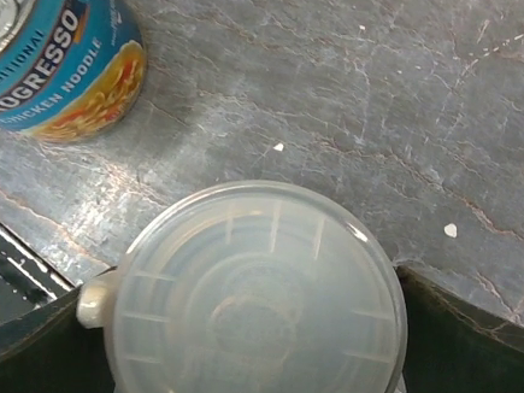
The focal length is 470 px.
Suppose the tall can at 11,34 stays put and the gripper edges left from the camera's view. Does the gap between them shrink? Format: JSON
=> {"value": "yes"}
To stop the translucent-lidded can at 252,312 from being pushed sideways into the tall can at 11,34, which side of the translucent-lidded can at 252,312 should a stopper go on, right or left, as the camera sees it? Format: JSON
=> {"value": "left"}
